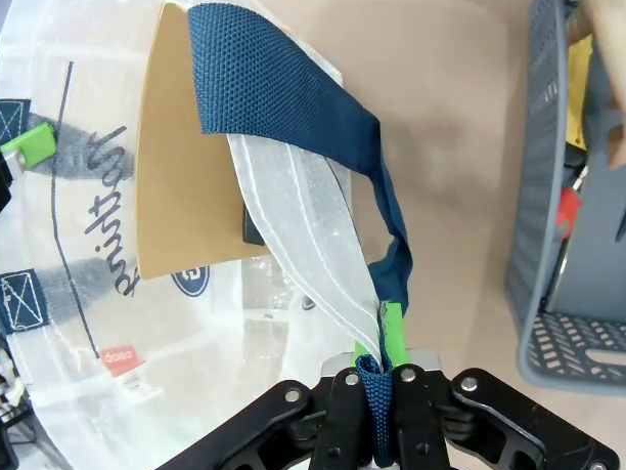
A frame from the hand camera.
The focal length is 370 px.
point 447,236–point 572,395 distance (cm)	20
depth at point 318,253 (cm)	11
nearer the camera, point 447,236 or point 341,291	point 341,291
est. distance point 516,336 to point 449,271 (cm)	9
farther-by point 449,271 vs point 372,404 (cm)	21
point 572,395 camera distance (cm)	27
